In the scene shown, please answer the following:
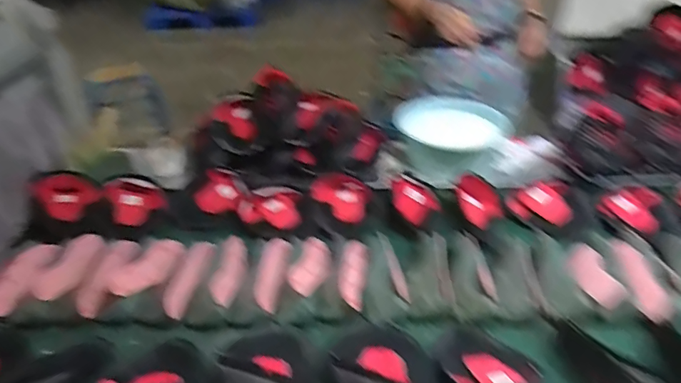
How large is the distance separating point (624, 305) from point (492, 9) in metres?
0.99

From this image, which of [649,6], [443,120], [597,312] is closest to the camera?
[597,312]

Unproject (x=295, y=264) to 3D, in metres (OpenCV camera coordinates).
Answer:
(-0.094, 0.154, 1.031)

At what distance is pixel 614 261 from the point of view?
1.05 metres

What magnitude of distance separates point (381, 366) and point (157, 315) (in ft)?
1.52

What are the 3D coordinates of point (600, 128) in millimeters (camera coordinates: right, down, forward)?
(732, -176, 1380)

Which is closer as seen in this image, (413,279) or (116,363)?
(116,363)

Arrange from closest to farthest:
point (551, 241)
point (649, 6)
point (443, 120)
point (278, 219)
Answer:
point (551, 241)
point (278, 219)
point (443, 120)
point (649, 6)

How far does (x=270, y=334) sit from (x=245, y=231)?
337 mm

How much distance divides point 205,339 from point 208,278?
12.7 cm

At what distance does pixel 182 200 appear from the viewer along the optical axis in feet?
4.12

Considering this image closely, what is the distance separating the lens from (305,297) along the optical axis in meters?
0.98

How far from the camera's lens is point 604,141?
4.429ft

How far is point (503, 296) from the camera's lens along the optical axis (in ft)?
3.29

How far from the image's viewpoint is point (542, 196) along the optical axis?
124.7cm

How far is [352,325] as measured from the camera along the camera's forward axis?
3.075 ft

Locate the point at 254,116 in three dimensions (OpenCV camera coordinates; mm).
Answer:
(-238, -206, 1358)

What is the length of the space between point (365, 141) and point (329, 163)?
12.7 cm

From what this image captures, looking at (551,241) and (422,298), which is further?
(551,241)

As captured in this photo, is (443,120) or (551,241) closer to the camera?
(551,241)

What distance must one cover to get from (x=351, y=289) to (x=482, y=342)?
0.27 metres

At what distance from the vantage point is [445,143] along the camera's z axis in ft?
4.56

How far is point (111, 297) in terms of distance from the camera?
0.98 metres
